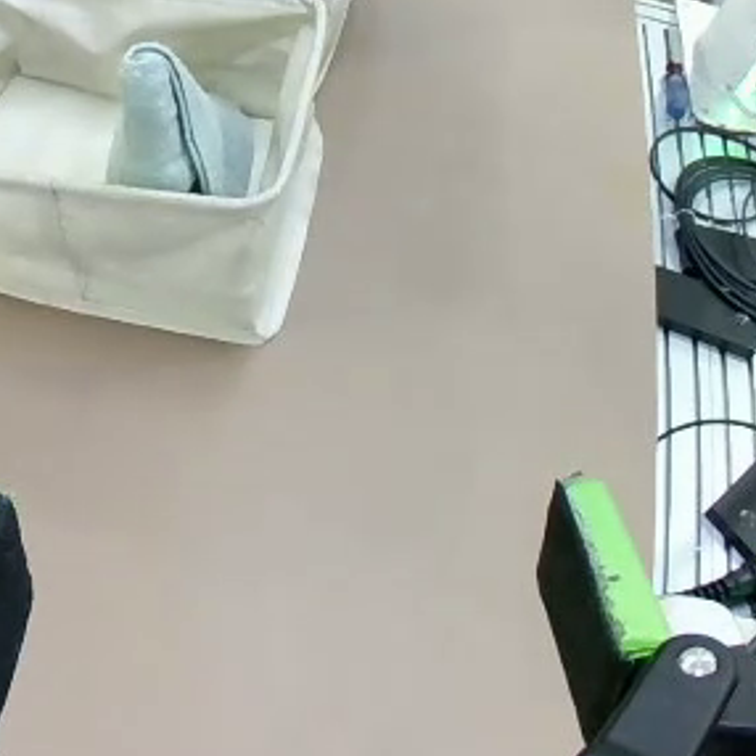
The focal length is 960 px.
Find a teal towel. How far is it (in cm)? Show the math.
Location: (186, 141)
Edge pixels: (178, 190), (191, 74)
Span in pixels = sqrt((191 - 178)^2 + (190 - 74)^2) = 117 px
Actual span: about 6.8 cm
Distance from the camera = focal length * actual span / span in pixels = 960 * 6.8 / 117 = 55.8 cm
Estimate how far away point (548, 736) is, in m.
0.483
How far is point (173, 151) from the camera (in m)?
0.542
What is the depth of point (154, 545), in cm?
54.7
